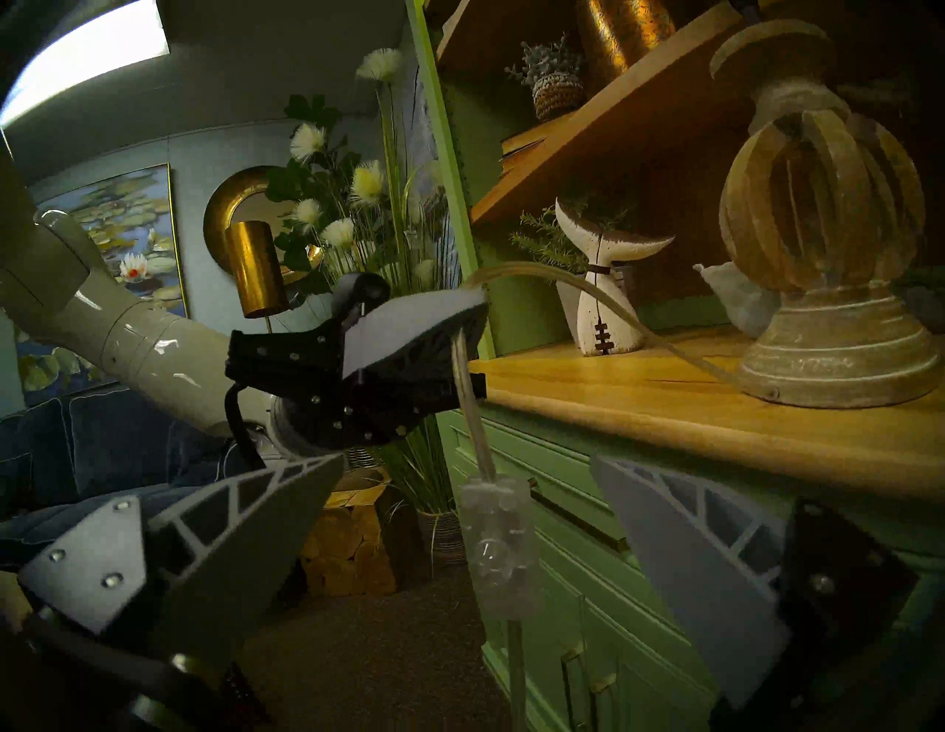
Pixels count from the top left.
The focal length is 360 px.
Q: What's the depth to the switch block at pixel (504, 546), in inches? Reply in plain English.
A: Along the camera's viewing axis, the switch block at pixel (504, 546) is 4.9 inches out.
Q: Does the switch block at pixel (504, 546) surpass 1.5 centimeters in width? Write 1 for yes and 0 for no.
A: 1
